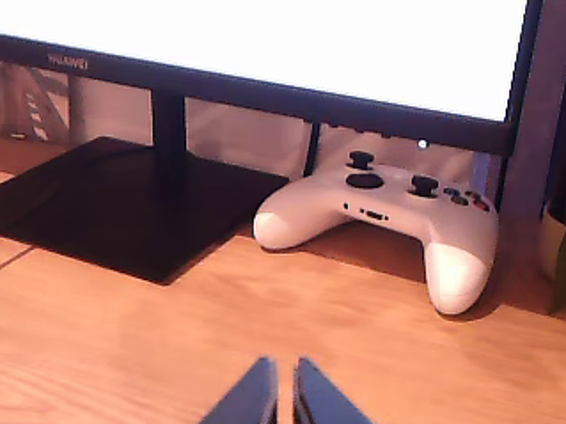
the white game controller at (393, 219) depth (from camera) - 49cm
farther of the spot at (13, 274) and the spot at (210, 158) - the spot at (210, 158)
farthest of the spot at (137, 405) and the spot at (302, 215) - the spot at (302, 215)
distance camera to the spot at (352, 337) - 44cm
